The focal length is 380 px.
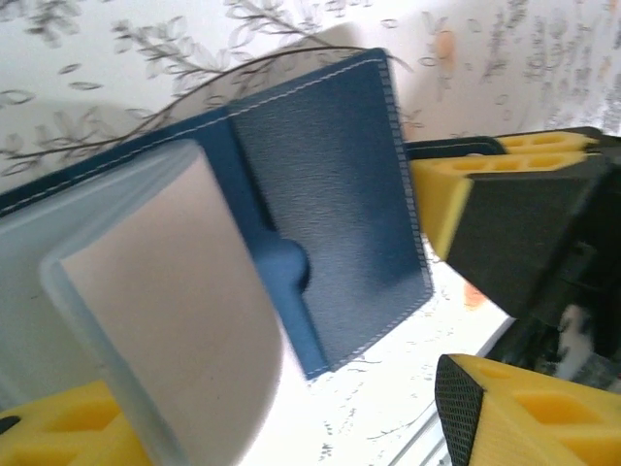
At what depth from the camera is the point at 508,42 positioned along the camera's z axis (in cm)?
19.4

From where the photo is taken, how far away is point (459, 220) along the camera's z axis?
0.440ft

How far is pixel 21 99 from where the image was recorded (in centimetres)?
8.3

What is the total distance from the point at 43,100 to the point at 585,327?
16.5cm

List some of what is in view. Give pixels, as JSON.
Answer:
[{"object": "sleeve", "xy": [146, 291]}]

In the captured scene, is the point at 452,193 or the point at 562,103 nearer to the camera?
the point at 452,193

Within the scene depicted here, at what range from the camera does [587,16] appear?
0.241 meters

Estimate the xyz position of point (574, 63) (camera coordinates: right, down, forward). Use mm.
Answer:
(172, -112, 246)

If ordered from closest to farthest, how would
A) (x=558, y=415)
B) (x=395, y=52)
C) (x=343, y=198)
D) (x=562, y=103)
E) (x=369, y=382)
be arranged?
(x=558, y=415), (x=343, y=198), (x=395, y=52), (x=369, y=382), (x=562, y=103)

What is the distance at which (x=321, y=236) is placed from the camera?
123mm

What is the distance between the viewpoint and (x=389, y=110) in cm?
12.6

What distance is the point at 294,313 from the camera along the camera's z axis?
12.6 centimetres

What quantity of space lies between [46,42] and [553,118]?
0.893 ft

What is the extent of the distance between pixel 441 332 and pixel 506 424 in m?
0.164

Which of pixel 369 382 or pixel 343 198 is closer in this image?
pixel 343 198

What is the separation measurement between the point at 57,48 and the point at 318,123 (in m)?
0.066

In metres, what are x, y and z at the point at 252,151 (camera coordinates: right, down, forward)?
(-0.017, -0.022, 0.104)

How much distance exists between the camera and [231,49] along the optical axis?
0.108 metres
